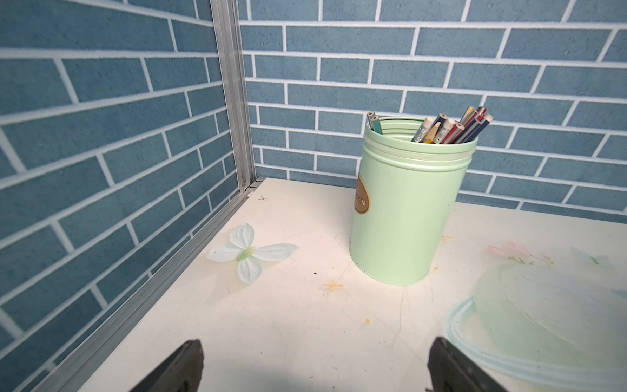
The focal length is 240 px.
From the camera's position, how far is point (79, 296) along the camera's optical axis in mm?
257

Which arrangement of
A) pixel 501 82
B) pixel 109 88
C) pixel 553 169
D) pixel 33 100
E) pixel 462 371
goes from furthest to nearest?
pixel 553 169
pixel 501 82
pixel 109 88
pixel 33 100
pixel 462 371

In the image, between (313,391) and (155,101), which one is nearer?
(313,391)

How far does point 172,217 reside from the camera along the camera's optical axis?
369 millimetres

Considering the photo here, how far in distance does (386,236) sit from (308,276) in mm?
106

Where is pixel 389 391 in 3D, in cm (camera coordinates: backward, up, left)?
(-18.6, -15.0, -6.2)

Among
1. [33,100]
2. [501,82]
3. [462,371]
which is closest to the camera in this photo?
[462,371]

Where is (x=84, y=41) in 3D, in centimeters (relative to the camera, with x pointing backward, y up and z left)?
(-24.7, 14.6, 23.0)

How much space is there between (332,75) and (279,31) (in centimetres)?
10.4

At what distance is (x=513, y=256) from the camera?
323 mm

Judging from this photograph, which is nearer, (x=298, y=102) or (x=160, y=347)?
(x=160, y=347)

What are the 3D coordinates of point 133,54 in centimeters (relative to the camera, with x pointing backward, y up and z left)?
(-29.6, 16.0, 21.7)

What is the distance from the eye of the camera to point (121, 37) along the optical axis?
280mm

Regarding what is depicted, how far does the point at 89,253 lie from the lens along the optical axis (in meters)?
0.265

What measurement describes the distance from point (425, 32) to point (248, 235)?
380mm

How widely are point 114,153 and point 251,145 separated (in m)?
0.238

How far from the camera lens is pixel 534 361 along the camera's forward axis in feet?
0.679

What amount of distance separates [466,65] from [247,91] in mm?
358

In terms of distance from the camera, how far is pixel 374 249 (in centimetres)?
26.5

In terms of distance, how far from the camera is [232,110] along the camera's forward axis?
0.460m

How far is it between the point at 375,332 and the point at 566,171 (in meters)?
0.439

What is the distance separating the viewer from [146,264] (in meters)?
0.331

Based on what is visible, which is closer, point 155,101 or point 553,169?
point 155,101
